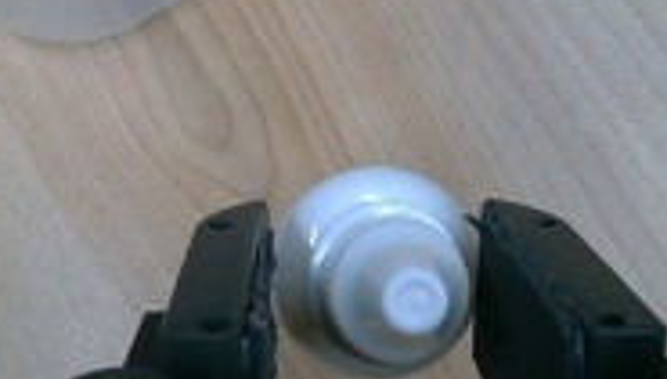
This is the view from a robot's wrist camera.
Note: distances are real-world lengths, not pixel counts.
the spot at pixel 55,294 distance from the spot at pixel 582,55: 117 mm.
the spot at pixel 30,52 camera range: 156 mm.
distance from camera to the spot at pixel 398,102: 159 mm.
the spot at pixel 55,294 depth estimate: 155 mm.
